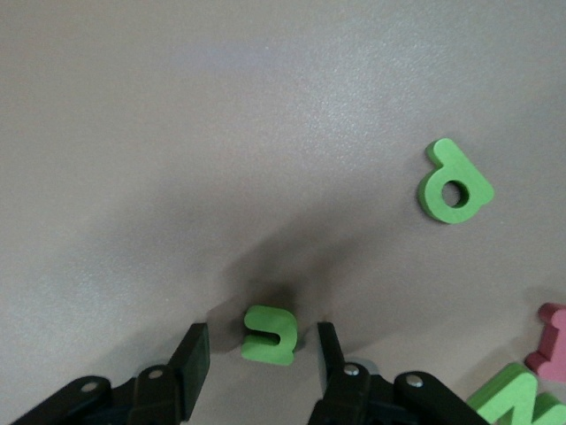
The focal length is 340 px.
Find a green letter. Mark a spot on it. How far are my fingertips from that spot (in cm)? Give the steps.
Where the fingertips would meet: at (262, 338), depth ≈ 16.4 cm
Green letter: at (287, 336), depth ≈ 14.9 cm
Forward = object depth − fingertip depth = 14.9 − 16.4 = -1.5 cm
Right of the fingertips ≈ 1.2 cm
Down from the fingertips ≈ -0.6 cm
Straight-line distance = √(forward² + right² + down²) = √((-1.5)² + 1.2² + (-0.6)²) = 2.0 cm
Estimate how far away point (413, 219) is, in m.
0.146
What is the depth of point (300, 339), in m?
0.156
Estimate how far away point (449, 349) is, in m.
0.153
